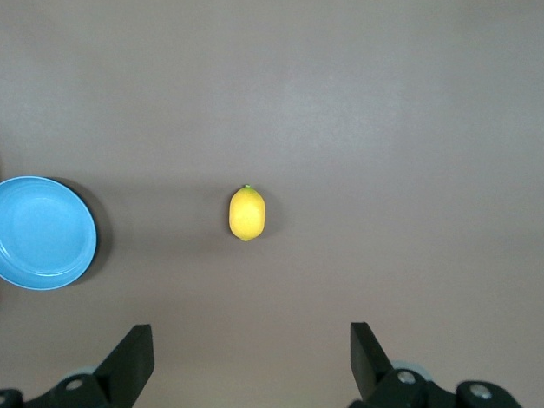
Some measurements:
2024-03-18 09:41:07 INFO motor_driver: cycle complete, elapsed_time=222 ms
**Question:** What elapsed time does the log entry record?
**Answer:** 222 ms

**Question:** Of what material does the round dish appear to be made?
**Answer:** It appears to be made of plastic.

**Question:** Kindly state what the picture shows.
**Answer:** The picture shows a blue plate and a yellow lemon-like item on a plain grey surface, with two black gripper fingers at the bottom.

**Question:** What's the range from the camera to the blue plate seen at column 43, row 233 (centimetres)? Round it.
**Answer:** 59 centimeters.

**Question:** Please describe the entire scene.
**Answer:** A yellow lemon-shaped object rests near the centre of a plain greyish surface, and a round blue plate lies to its left, partly cut off by the edge of the picture. Two black gripper fingers are visible along the bottom edge. The remainder of the surface is empty.

